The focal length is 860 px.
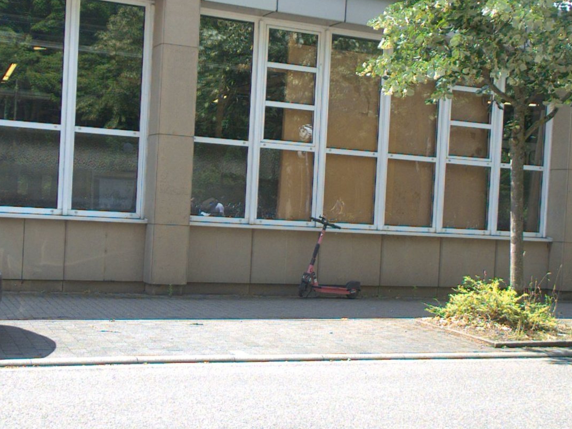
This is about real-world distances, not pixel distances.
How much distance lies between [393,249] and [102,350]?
277 inches

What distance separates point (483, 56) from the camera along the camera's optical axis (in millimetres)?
10057

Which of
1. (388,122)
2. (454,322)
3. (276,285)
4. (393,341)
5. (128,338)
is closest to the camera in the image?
(128,338)

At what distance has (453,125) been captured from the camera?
15100 mm

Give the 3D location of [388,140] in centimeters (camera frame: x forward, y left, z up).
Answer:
(1448, -169, 118)

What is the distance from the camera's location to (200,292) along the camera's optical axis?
13.0m

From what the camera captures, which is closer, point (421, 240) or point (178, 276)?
point (178, 276)

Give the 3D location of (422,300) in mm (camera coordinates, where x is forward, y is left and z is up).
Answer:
(14502, -2261, -1371)

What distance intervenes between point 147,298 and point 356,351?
12.9 ft

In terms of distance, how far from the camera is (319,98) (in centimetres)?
1393

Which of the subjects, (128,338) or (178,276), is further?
(178,276)

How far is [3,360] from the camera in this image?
7633 mm

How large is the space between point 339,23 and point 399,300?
4.39m

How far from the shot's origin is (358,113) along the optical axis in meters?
14.4

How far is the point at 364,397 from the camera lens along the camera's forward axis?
7279 mm

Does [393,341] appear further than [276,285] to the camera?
No

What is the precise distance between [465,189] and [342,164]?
2551 millimetres

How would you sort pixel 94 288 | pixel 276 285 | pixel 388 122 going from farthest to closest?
1. pixel 388 122
2. pixel 276 285
3. pixel 94 288

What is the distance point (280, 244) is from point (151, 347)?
5006 mm

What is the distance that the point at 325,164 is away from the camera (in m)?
14.0

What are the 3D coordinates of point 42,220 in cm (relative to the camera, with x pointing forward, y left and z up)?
(1183, 340, -9)

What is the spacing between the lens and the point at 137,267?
12.6 metres

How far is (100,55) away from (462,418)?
30.3 feet
